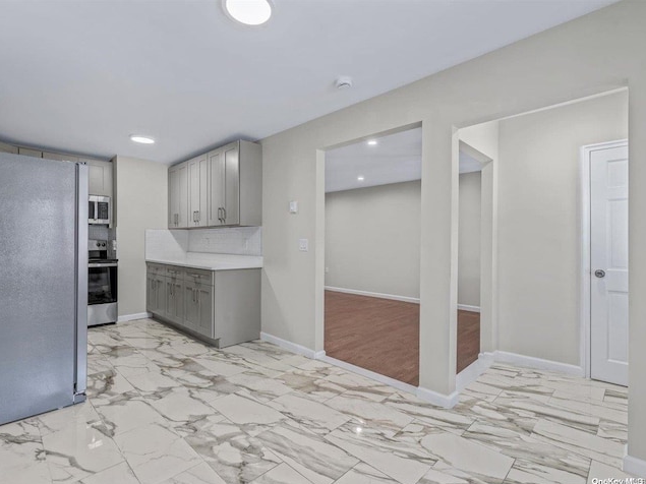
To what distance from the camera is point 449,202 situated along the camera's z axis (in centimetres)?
243

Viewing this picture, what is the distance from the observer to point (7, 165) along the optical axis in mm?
2167

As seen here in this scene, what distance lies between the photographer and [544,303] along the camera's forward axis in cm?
321

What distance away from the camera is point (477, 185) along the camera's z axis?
5.74 metres

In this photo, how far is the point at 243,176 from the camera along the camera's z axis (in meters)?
3.90

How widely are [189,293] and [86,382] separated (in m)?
1.46

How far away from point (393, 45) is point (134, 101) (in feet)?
7.57

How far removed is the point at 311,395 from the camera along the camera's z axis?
262cm

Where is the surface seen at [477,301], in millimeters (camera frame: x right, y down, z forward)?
(2749, 1060, 5824)

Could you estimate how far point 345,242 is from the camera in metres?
7.76

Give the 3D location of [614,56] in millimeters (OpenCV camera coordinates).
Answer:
(1569, -997, 1764)

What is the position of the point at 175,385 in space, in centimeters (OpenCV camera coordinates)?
(-125, 122, 278)

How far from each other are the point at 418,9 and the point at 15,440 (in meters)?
3.47

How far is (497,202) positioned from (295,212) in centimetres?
217

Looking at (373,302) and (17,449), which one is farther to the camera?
(373,302)

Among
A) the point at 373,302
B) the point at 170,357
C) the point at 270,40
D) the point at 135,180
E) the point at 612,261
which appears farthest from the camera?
the point at 373,302

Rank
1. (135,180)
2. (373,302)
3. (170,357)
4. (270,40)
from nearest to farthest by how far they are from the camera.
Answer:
1. (270,40)
2. (170,357)
3. (135,180)
4. (373,302)

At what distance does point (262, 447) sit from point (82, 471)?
0.94m

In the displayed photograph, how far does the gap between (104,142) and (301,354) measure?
3619mm

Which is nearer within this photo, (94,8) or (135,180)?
(94,8)

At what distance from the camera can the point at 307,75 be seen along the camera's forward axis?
2.54 m

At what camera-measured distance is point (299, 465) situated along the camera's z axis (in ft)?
5.89
